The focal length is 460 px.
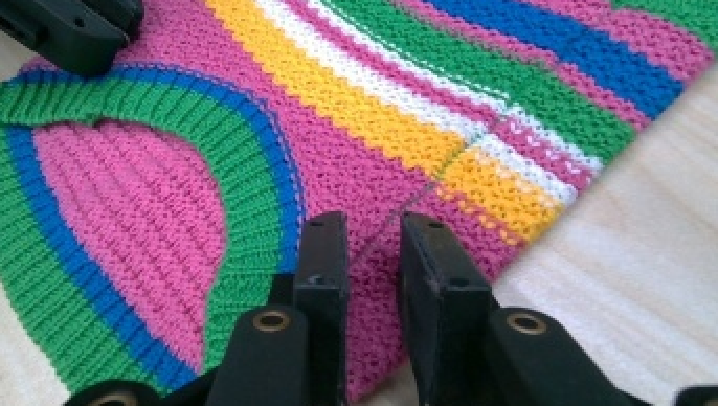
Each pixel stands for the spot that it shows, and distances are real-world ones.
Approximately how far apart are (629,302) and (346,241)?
70 millimetres

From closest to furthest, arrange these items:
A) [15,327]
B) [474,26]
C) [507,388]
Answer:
1. [507,388]
2. [15,327]
3. [474,26]

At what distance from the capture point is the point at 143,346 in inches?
3.60

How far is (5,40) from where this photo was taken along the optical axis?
0.567 feet

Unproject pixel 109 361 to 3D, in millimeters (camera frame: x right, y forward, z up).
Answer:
(-52, 91, -33)

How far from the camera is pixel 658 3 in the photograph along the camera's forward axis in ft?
0.46

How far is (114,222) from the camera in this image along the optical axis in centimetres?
11.0

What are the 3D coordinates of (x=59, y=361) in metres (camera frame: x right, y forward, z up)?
(-0.065, 0.093, -0.035)

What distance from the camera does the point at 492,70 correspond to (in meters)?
0.13

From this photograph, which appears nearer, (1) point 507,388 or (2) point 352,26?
(1) point 507,388

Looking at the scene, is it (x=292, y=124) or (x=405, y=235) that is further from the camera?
(x=292, y=124)

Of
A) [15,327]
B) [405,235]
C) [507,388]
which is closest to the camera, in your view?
[507,388]

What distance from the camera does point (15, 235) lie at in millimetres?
114

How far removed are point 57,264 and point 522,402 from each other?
10.6 centimetres

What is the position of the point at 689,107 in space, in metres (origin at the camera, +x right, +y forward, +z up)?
(0.089, 0.129, 0.026)

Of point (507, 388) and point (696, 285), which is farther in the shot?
point (696, 285)

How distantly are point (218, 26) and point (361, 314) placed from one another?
11.5 centimetres

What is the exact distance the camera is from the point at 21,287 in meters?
0.10

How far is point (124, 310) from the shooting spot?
9.5cm

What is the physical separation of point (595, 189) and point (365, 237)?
6.4 cm

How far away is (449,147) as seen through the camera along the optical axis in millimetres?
124
